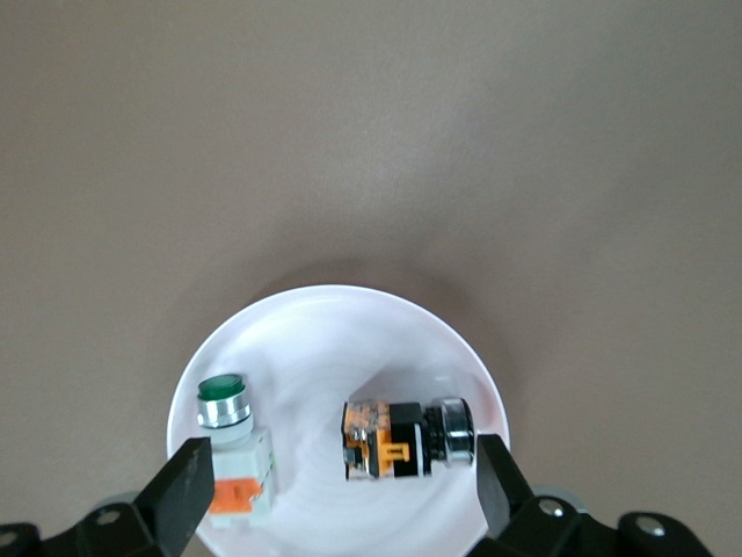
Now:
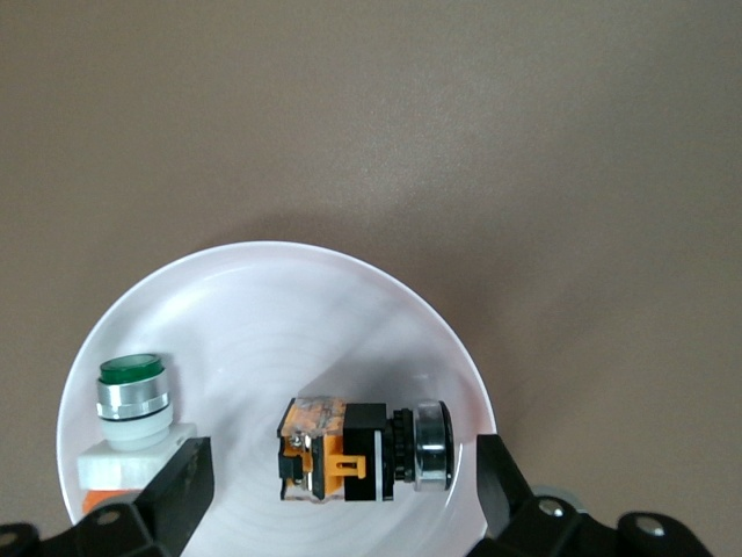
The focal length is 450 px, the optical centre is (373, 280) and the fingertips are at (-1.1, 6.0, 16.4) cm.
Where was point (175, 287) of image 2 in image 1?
[247, 323]
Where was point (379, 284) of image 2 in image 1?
[406, 310]
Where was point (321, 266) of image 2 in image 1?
[359, 299]
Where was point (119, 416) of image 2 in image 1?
[217, 424]
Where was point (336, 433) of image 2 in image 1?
[385, 428]
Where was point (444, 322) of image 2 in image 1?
[459, 336]
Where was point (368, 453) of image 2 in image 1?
[410, 441]
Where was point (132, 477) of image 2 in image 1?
[231, 469]
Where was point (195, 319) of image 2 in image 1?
[264, 346]
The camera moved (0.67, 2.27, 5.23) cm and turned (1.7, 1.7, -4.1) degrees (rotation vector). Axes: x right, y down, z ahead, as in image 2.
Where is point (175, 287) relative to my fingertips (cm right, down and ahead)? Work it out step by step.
Match in image 1: (247, 323)
Lens distortion: small
With the camera's turn undone = (247, 323) rotated by (-1.7, -1.7, 4.1) degrees = (229, 327)
Shift in x = 229 − 175 = 54 px
Pixels from centre = 229 − 373 = -144 px
Depth = (focal length × move right − pixels from centre × move ahead) ÷ shift = (450 × 0.67 − (-144) × 5.23) ÷ 54 = (301.5 − (-753.12)) ÷ 54 = 1054.62 ÷ 54 = 19.5 cm
Right of the camera = (x − centre x) × depth ÷ focal length = (175 − 373) × 19.5 ÷ 450 = -8.6 cm
Down from the camera = (y − centre y) × depth ÷ focal length = (287 − 280) × 19.5 ÷ 450 = 0.3 cm
Offset = (right, down, depth) − fingertips = (-8.6, 0.3, 19.5) − (-1.1, 6.0, 16.4) = (-7.5, -5.7, 3.1) cm
Is that point where the fingertips would close? no
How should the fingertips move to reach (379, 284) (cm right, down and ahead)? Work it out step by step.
Match in image 1: (406, 310)
Lens distortion: small
With the camera's turn undone = (406, 310) rotated by (-1.7, -1.7, 4.1) degrees = (390, 325)
Shift in y = 325 − 284 = 41 px
Pixels from centre = 325 − 280 = 45 px
Depth = (focal length × move down − pixels from centre × move ahead) ÷ shift = (450 × 2.27 − 45 × 5.23) ÷ 41 = (1021.5 − 235.35) ÷ 41 = 786.15 ÷ 41 = 19.2 cm
Right of the camera = (x − centre x) × depth ÷ focal length = (379 − 373) × 19.2 ÷ 450 = 0.3 cm
Down from the camera = (y − centre y) × depth ÷ focal length = (284 − 280) × 19.2 ÷ 450 = 0.2 cm
Offset = (right, down, depth) − fingertips = (0.3, 0.2, 19.2) − (-1.1, 6.0, 16.4) = (1.4, -5.8, 2.8) cm
Is that point where the fingertips would close? no
